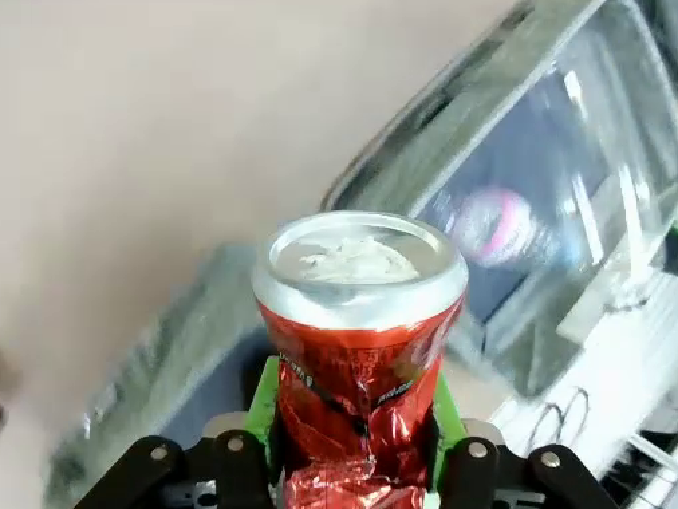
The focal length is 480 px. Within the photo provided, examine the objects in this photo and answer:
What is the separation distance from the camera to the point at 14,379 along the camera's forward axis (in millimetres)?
295

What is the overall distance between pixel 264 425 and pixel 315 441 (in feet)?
0.045

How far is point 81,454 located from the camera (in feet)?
0.991

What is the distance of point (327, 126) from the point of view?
0.366 m

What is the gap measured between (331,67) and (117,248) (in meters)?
0.211

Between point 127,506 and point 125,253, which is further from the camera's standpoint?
point 125,253

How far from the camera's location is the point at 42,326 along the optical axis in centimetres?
30.0

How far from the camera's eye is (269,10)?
13.10 inches

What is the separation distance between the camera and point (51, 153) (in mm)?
288

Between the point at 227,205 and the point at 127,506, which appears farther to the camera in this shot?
the point at 227,205

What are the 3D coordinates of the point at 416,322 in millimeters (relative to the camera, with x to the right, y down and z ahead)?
(17, 14, 102)

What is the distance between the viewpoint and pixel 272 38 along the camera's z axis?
0.338m

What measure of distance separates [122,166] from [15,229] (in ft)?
0.293

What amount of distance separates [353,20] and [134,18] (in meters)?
0.169

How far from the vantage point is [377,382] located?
4.25 inches

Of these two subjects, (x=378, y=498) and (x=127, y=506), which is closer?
(x=127, y=506)

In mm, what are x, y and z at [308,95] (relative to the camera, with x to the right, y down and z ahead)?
(-23, -122, 357)

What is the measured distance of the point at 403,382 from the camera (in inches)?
4.36

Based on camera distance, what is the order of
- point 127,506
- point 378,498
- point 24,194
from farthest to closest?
1. point 24,194
2. point 378,498
3. point 127,506

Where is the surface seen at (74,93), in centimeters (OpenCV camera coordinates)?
(-18.1, -11.4, 28.7)

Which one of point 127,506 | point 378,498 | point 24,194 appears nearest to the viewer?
point 127,506

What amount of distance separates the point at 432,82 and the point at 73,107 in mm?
284

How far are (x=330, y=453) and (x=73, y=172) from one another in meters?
0.277
